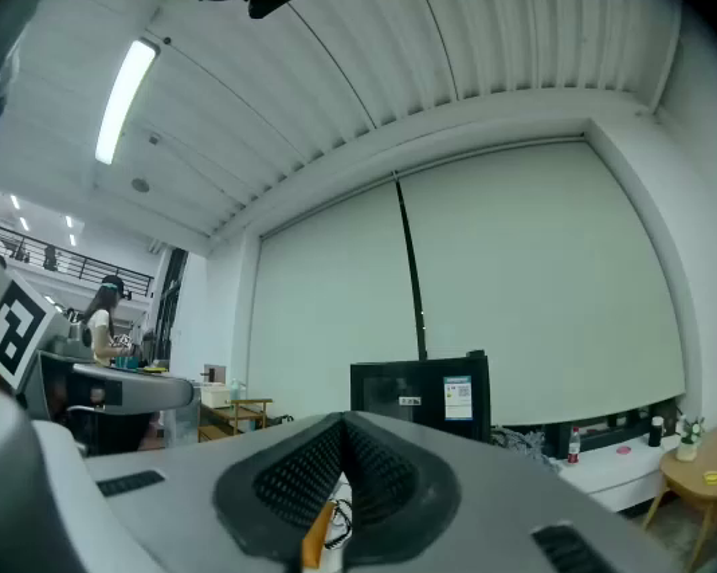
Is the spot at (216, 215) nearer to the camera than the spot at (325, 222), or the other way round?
The spot at (325, 222)

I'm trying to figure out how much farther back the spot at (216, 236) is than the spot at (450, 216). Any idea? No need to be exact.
1.0 m

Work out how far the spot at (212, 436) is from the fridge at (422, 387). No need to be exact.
1.7 m

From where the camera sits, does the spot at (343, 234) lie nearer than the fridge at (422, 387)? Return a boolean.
False

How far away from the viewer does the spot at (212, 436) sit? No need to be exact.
1.1 m

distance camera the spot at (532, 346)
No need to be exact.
0.9 m

